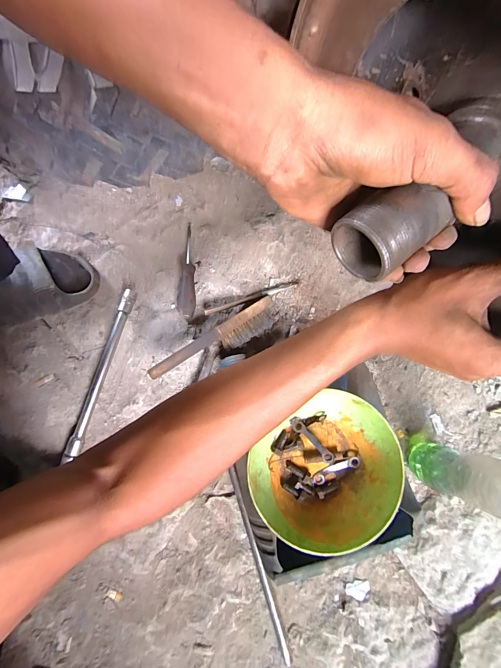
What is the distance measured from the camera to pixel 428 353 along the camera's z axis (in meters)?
0.22

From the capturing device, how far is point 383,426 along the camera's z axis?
397mm

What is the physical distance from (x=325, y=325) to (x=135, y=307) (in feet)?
1.33

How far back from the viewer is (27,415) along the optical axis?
0.51 m

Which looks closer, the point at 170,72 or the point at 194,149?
the point at 170,72

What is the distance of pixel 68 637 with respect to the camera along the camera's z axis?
434 millimetres

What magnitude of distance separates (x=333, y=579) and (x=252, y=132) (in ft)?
1.93

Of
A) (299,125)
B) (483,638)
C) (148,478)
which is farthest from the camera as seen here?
(483,638)

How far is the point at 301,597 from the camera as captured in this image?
0.47 m

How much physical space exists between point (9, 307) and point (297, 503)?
521 millimetres

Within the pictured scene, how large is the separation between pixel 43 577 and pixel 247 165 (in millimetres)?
262

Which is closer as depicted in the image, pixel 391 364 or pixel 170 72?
pixel 170 72

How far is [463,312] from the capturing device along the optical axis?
20.0cm

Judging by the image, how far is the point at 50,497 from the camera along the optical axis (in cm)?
19.5

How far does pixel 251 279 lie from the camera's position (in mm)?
569

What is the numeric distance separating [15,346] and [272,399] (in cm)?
48.9

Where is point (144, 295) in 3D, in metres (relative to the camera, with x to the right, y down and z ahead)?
(-0.194, -0.070, 0.562)

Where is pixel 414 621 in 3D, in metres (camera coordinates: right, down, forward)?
(0.242, 0.426, 0.455)

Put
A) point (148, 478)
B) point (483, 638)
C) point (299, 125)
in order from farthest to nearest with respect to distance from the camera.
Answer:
1. point (483, 638)
2. point (148, 478)
3. point (299, 125)

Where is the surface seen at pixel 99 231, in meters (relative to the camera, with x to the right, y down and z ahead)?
(-0.286, -0.194, 0.583)

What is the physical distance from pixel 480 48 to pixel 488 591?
0.65 m

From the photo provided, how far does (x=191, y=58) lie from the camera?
14.9cm

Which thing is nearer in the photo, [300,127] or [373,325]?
[300,127]
